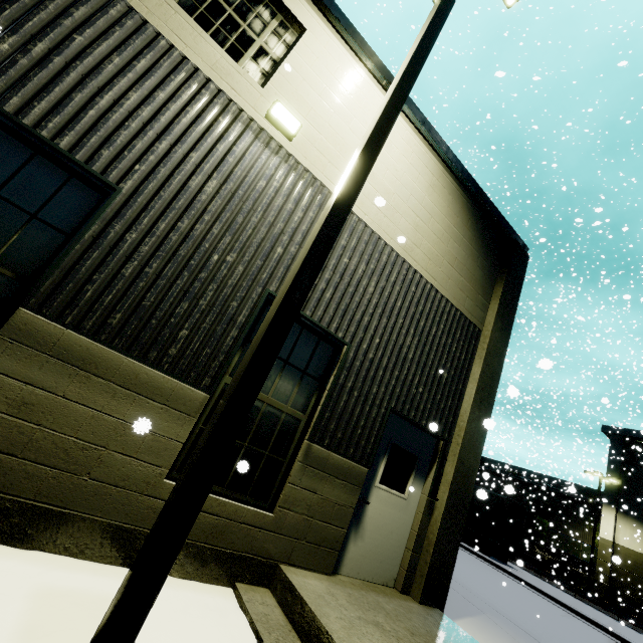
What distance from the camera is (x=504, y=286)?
7.13m

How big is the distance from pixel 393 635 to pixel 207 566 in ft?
7.46

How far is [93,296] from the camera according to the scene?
3.33 m

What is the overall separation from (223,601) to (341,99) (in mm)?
7077

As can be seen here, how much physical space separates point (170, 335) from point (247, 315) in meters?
0.94

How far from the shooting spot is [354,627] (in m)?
3.46

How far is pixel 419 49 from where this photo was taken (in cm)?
357

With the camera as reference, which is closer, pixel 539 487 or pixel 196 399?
pixel 196 399

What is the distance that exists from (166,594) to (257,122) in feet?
18.6

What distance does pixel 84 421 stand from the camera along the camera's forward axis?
10.5 feet

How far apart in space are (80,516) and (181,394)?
141 centimetres

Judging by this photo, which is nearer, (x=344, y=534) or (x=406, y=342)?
(x=344, y=534)

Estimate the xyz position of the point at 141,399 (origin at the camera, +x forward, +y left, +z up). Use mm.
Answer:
(3480, 1952, -843)

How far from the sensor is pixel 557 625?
10836 millimetres

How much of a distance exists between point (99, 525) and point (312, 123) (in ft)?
19.0

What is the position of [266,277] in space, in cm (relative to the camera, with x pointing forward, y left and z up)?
(436, 74, 59)

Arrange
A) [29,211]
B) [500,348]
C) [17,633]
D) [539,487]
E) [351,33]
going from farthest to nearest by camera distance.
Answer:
[539,487] → [500,348] → [351,33] → [29,211] → [17,633]

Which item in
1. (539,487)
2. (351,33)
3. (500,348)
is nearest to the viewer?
(351,33)

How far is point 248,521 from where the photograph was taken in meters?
3.98

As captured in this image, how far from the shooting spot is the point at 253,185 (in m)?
4.36

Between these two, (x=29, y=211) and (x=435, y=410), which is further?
(x=435, y=410)

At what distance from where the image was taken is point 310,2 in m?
5.12

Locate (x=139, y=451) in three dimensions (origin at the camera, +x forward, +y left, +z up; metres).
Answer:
(3.43, 1.95, -1.39)
